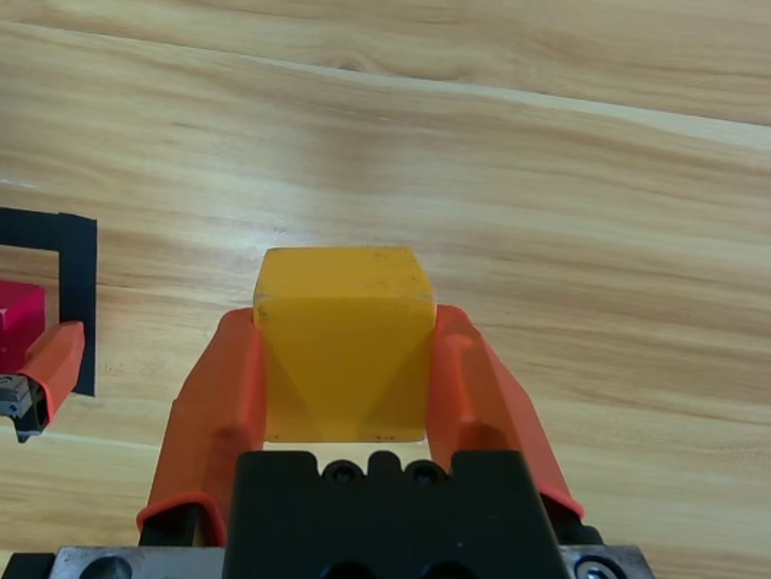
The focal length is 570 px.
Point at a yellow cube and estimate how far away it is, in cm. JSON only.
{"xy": [343, 313], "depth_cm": 12.7}
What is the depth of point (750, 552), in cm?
34.9
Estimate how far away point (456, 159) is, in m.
0.28
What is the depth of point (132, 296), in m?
0.30
